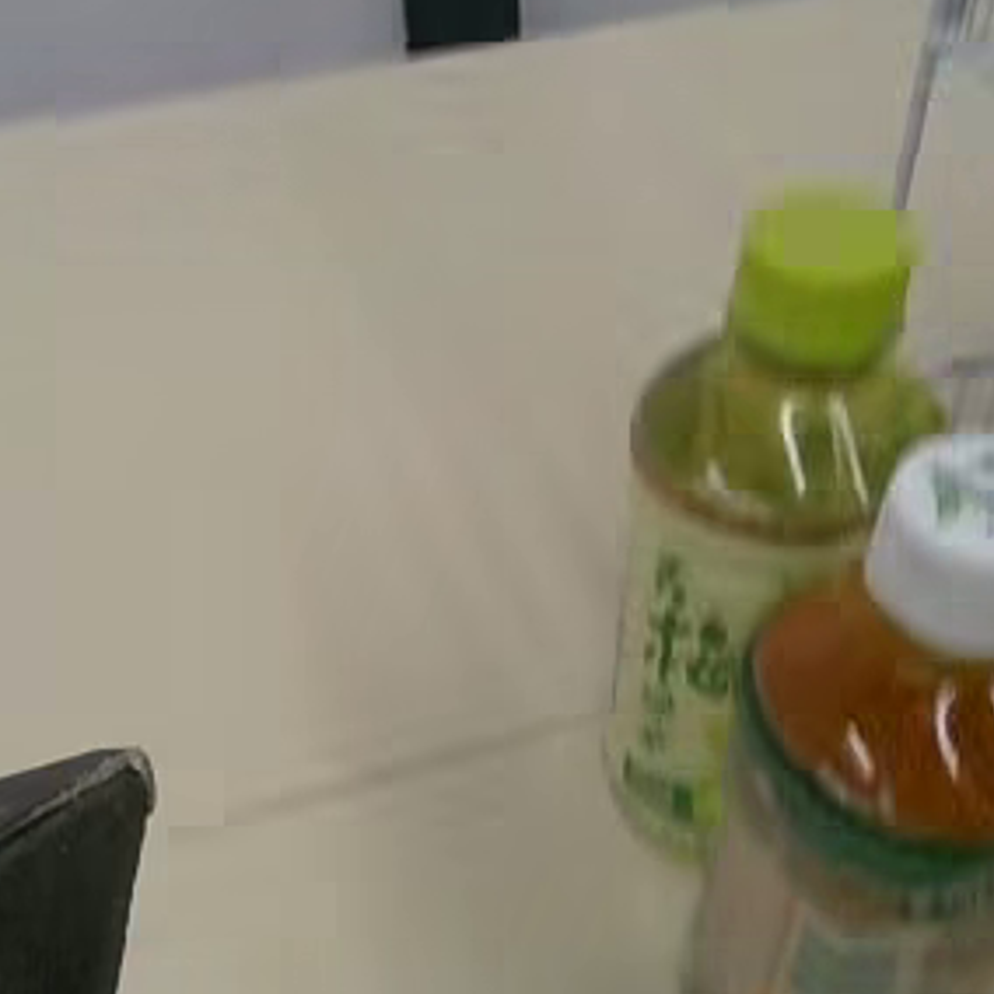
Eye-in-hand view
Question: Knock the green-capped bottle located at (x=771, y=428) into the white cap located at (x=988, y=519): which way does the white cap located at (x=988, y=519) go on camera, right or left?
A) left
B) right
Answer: B

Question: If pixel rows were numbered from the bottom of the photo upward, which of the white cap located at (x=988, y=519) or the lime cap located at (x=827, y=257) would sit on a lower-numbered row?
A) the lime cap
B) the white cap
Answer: B

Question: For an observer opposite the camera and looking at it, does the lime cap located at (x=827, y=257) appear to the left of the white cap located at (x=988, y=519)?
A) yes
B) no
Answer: B

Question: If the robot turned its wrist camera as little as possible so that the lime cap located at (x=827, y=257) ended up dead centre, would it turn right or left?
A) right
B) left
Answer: A

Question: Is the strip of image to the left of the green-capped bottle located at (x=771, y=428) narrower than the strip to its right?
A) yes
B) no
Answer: B

